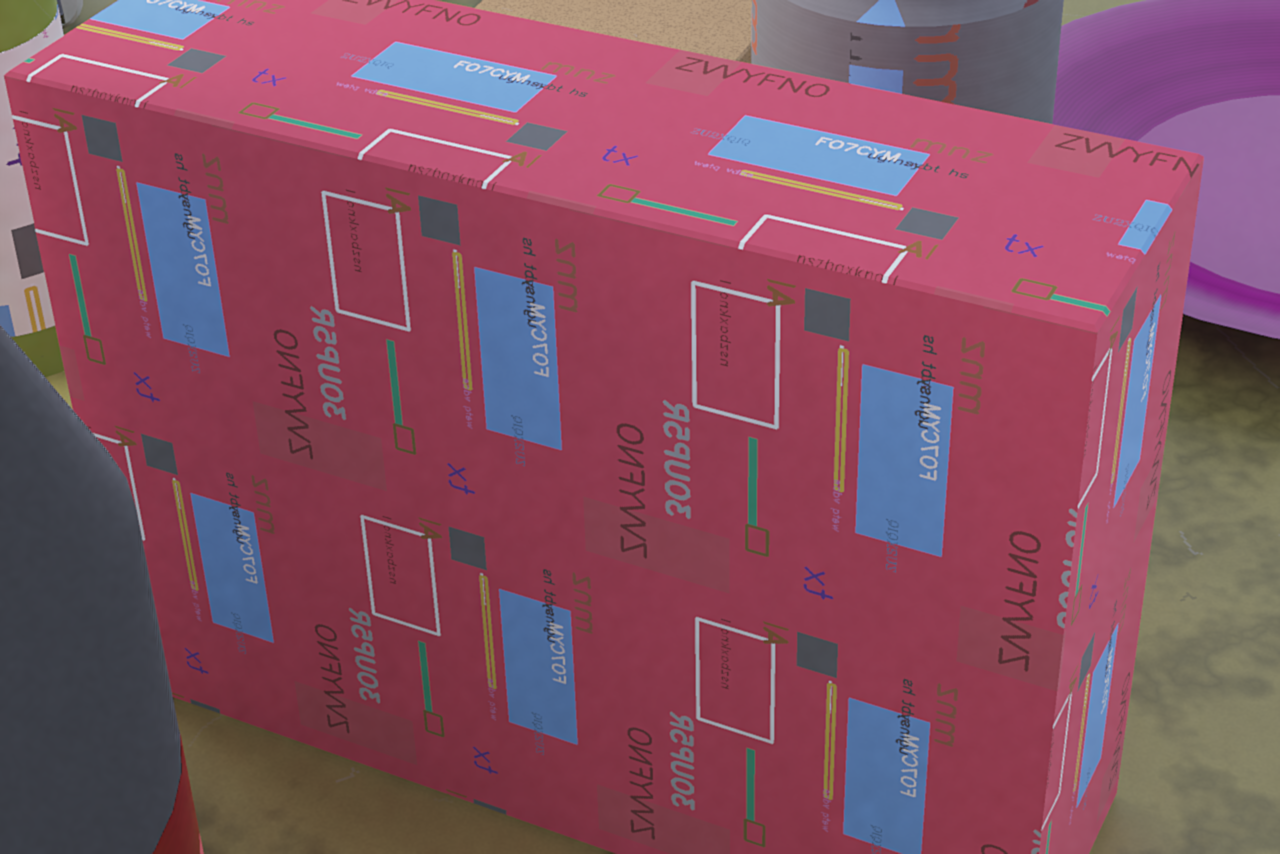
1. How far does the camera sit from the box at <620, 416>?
0.404 m
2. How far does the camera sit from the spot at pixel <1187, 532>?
0.555 m
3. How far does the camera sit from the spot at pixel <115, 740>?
0.256 m
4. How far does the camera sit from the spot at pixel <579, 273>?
0.390 m
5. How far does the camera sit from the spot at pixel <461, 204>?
0.394 m
